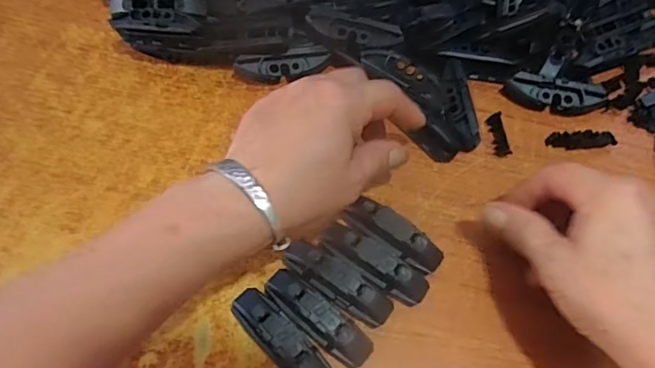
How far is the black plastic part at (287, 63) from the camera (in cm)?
38.0
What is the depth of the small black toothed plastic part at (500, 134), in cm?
37.2
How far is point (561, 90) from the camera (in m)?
0.368
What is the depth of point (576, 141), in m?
0.365
